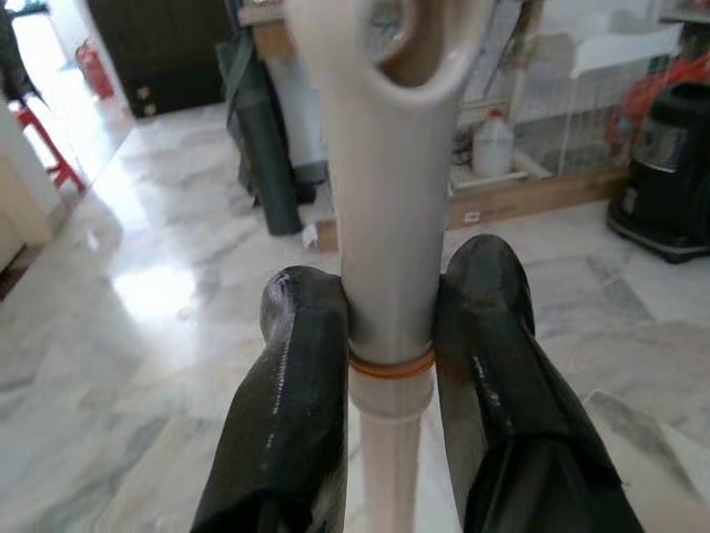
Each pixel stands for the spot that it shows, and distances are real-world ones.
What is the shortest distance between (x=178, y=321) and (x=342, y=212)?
135.5 cm

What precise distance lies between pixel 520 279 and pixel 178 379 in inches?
46.36

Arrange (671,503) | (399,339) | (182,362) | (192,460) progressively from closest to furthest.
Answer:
(399,339) → (671,503) → (192,460) → (182,362)

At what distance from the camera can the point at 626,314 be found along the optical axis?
3.666ft

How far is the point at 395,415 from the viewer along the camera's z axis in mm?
114

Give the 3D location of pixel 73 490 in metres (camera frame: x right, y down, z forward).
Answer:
(-0.585, 0.460, 0.921)

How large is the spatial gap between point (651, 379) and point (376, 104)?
3.666 ft

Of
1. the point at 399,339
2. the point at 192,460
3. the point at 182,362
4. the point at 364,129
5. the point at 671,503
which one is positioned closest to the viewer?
the point at 364,129

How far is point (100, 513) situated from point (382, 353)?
1.038 meters

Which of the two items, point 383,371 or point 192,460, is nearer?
point 383,371

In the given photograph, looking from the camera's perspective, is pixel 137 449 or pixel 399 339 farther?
pixel 137 449

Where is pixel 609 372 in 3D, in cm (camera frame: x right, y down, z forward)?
(54.0, 23.6, 98.7)

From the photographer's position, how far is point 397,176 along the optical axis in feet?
0.233

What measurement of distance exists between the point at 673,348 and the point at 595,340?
158 millimetres

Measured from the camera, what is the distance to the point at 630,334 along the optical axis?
1.065 m

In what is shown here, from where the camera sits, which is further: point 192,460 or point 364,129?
point 192,460

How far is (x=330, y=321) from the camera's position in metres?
0.077

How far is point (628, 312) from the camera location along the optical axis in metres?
1.124

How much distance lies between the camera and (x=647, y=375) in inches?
38.13

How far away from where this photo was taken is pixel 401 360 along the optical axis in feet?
0.330

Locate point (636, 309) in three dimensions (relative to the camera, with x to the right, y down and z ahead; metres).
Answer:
(0.685, 0.113, 1.132)

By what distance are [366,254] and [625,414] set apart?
3.356 feet

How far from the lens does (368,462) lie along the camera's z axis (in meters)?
0.135
